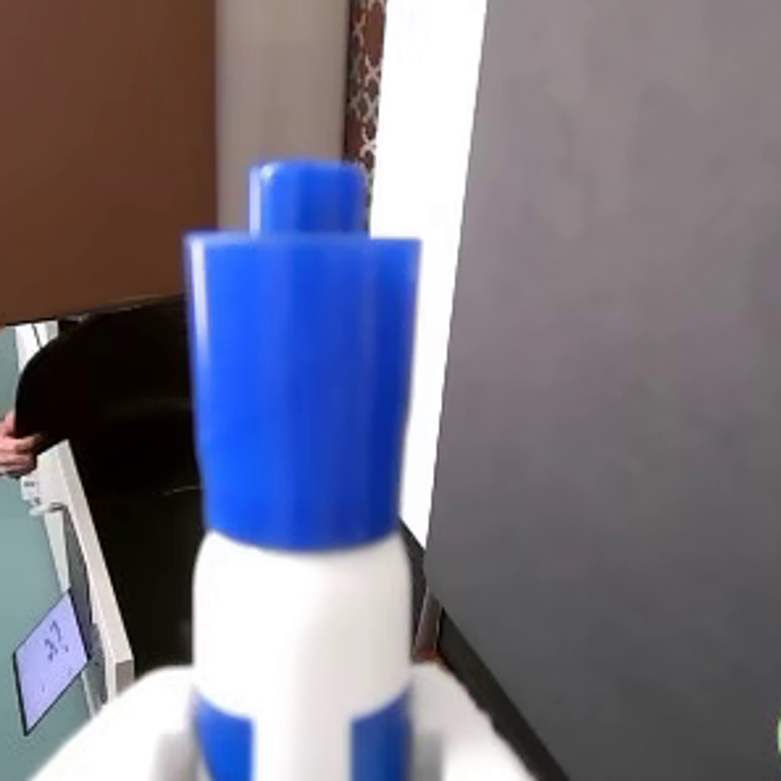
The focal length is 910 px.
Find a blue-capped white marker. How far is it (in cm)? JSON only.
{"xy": [303, 303], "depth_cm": 7.9}
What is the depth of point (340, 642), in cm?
8.2
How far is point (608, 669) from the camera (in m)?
0.30
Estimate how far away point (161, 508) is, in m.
2.34
